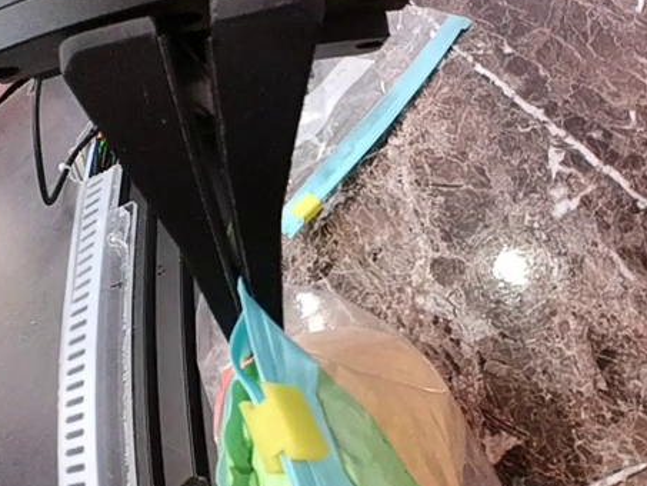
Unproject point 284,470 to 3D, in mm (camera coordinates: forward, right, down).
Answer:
(73, -7, 37)

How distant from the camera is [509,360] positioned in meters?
0.19

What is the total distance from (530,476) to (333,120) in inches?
9.05

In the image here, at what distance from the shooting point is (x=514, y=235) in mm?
219

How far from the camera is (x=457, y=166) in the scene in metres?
0.25

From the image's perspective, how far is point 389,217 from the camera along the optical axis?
0.25 meters

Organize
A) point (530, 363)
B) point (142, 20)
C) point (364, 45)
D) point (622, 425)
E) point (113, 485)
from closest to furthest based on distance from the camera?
point (142, 20) < point (364, 45) < point (622, 425) < point (530, 363) < point (113, 485)

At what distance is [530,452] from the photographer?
0.17 m

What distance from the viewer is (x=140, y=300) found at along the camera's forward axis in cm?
29.1

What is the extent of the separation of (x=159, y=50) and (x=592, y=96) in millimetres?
247

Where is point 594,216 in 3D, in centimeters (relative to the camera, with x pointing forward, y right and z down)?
(20.7, 12.8, -1.3)

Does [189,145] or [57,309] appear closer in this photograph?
[189,145]

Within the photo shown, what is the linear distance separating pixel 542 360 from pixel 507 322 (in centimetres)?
2.3

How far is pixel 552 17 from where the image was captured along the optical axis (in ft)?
0.93

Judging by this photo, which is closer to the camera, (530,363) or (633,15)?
(530,363)

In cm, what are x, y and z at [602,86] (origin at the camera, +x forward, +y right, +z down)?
(24.0, 15.8, -9.2)

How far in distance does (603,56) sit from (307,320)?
0.23 m

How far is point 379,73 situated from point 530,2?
0.12 m

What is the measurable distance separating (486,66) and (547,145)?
2.97 inches

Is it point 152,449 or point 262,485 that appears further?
point 152,449

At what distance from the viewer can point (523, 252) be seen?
8.38 inches

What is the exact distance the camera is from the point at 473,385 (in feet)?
0.63

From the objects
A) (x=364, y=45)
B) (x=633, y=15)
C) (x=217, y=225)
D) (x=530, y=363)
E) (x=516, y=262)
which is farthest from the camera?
(x=633, y=15)
